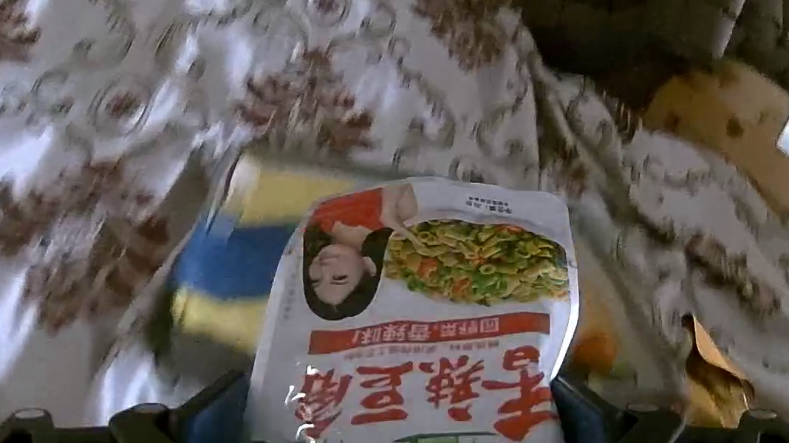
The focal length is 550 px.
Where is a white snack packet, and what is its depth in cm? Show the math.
Location: (427, 320)
Endpoints: (258, 350), (564, 359)
Span in the image = sqrt((564 - 258)**2 + (359 - 350)**2) = 306 px
Actual span ~ 8.1 cm
Depth = focal length * actual span / span in the image = 550 * 8.1 / 306 = 14.6 cm
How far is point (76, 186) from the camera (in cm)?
36.7
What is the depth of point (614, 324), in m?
0.449
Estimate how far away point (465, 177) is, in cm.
59.5
